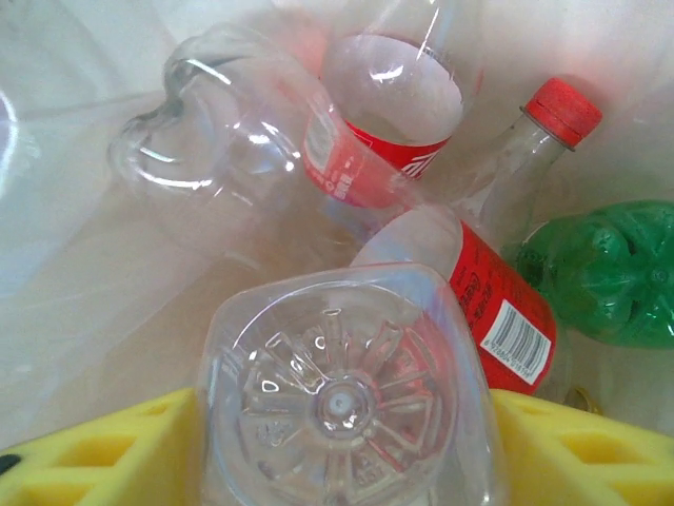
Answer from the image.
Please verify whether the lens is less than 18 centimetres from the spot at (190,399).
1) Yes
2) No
1
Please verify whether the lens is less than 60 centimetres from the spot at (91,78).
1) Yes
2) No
1
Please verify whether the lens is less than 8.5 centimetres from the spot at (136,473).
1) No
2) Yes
2
